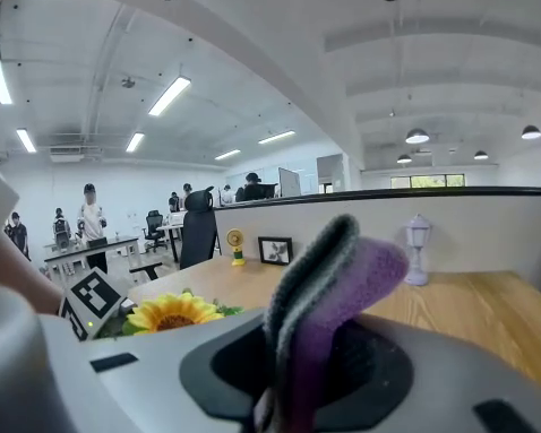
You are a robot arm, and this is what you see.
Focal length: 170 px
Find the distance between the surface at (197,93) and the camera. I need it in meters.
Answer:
3.09
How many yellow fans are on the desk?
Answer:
One
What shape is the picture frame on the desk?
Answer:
Rectangular
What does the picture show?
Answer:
A gripper holds a folded grey and purple cloth over a wooden desk with a few decorations, in a bright white office with people in the background.
